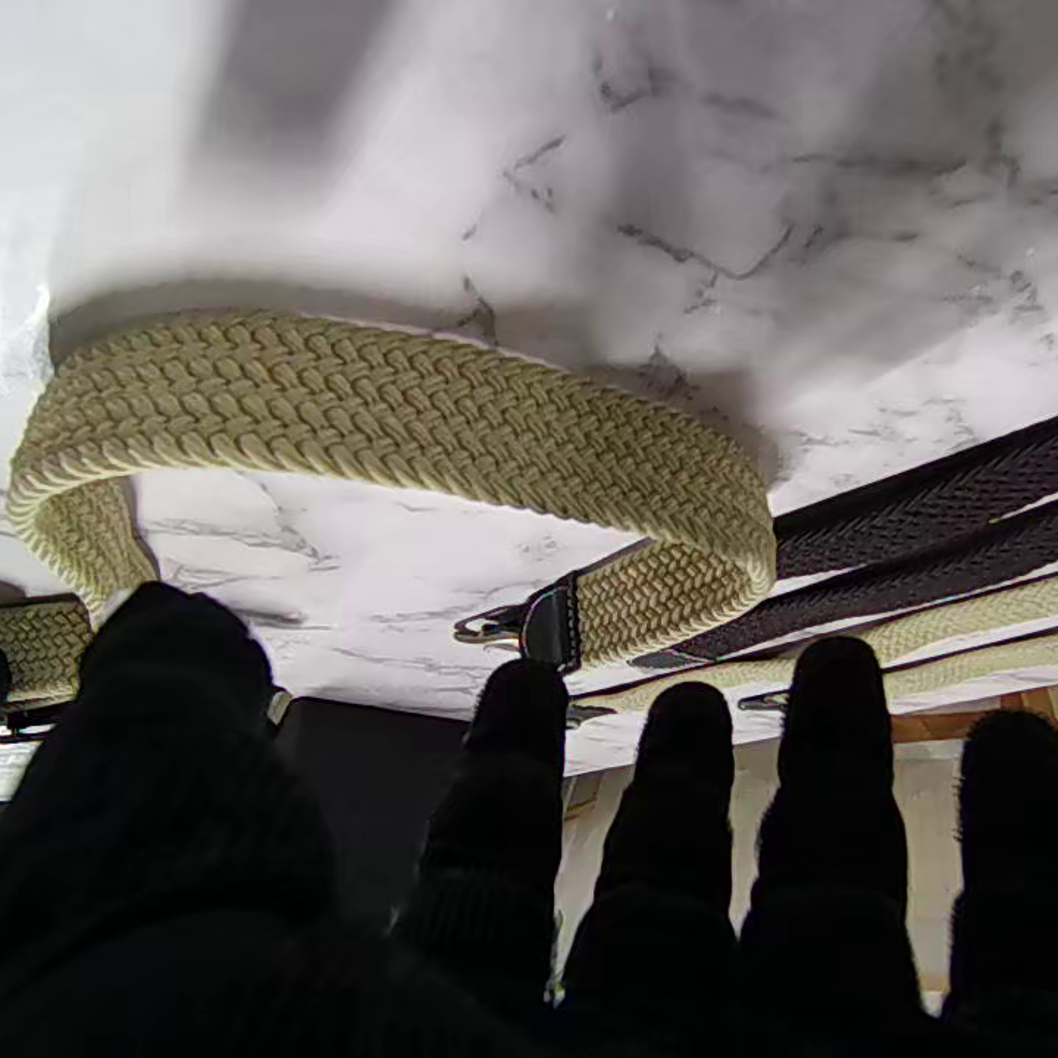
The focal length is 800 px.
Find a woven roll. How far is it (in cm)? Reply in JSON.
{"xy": [253, 391], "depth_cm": 13.4}
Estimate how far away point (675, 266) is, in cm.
13.8
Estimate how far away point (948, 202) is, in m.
0.127
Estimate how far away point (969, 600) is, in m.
0.309
